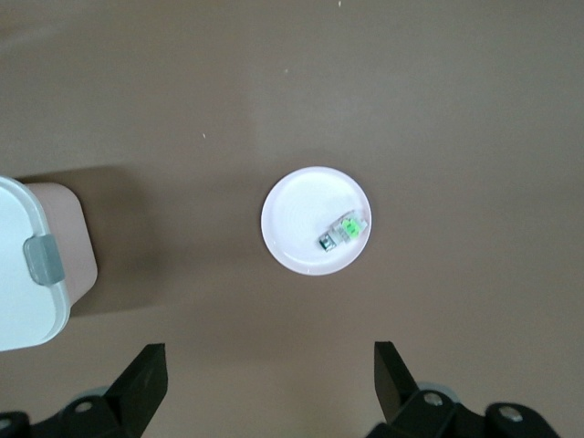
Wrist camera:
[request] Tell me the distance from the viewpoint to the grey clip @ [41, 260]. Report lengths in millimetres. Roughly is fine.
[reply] 451 mm
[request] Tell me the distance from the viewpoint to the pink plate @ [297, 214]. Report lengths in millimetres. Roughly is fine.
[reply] 602 mm
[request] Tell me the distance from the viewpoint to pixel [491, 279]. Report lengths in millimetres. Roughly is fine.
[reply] 634 mm
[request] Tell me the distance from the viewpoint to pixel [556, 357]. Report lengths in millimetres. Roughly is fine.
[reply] 666 mm
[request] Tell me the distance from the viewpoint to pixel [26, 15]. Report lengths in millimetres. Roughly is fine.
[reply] 540 mm
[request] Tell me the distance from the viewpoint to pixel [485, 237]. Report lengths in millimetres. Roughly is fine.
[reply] 618 mm
